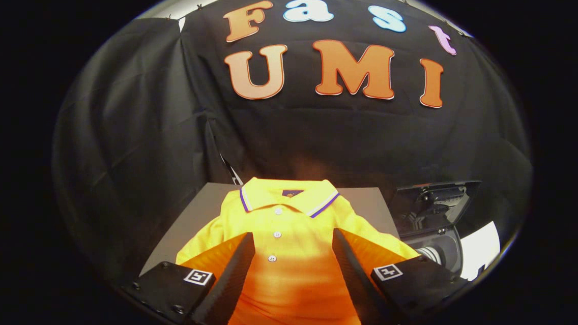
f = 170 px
The z-distance from the camera to the yellow polo shirt at (287, 233) is 17.1 centimeters.
The z-distance from the camera to pixel (279, 265) is 14.0 centimeters.
The z-distance from the camera to pixel (394, 231) is 19.8 centimeters.
The z-distance from the camera to pixel (172, 206) is 76.5 centimeters.
The z-distance from the camera to pixel (206, 126) is 89.4 centimeters.
The z-distance from the camera to pixel (184, 138) is 78.7 centimeters.
Along the camera's viewing axis, pixel (318, 70) is 66.0 centimeters out.
